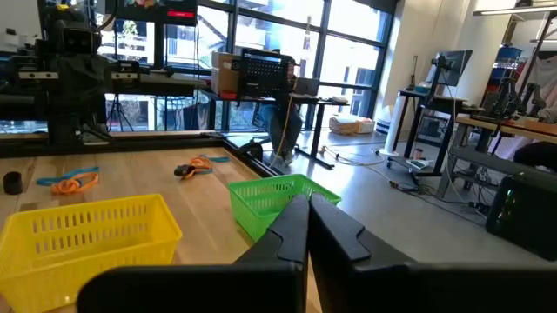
the green basket near (262, 196) left or right of hand:
left
fingertip distance (the yellow basket near (64, 243)) (millimetres):
356
gripper advance to level with the green basket near (262, 196) (millimetres):
326
